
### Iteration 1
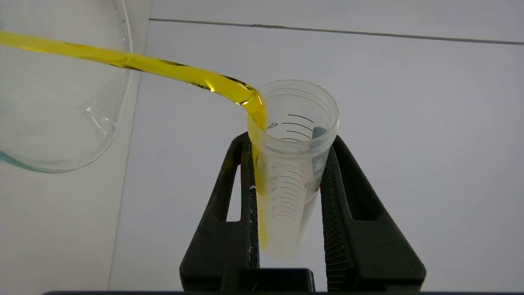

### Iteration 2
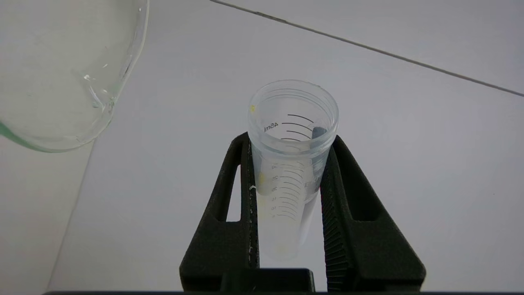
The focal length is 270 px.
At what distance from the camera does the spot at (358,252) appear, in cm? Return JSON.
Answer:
{"answer_cm": 9.8}
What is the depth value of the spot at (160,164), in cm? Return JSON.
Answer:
{"answer_cm": 32.4}
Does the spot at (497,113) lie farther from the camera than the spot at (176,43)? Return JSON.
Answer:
{"answer": true}
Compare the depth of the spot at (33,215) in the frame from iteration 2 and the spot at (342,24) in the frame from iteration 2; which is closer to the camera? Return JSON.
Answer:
{"answer": "spot at (33,215) in the frame from iteration 2"}
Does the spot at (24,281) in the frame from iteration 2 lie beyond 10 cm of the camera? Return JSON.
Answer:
{"answer": true}
